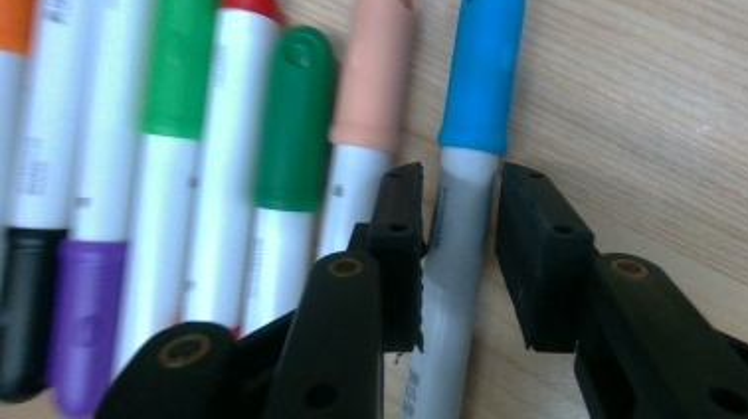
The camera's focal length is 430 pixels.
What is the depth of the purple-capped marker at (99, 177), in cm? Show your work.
True size ≈ 1.5 cm
Opposite edges: (75, 174), (132, 182)
Size in pixels = sqrt((132 - 75)^2 + (182 - 174)^2) = 58 px
Distance = focal length * true size / size in pixels = 430 * 1.5 / 58 = 11.1 cm
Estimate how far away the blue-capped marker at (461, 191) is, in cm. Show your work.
True size ≈ 1.1 cm
Opposite edges: (438, 188), (491, 195)
Size in pixels = sqrt((491 - 438)^2 + (195 - 188)^2) = 53 px
Distance = focal length * true size / size in pixels = 430 * 1.1 / 53 = 8.9 cm
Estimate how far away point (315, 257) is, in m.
0.12
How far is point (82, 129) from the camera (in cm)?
11.4
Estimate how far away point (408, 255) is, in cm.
7.1
